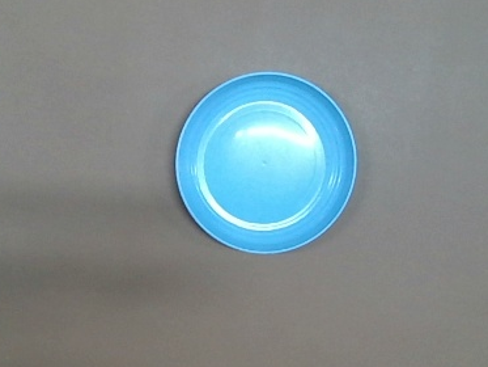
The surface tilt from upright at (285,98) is 73°.
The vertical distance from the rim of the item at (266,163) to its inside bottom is 18 mm.
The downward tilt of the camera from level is 84°.
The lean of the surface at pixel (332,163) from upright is 70°.
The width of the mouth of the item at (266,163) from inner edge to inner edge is 187 mm.
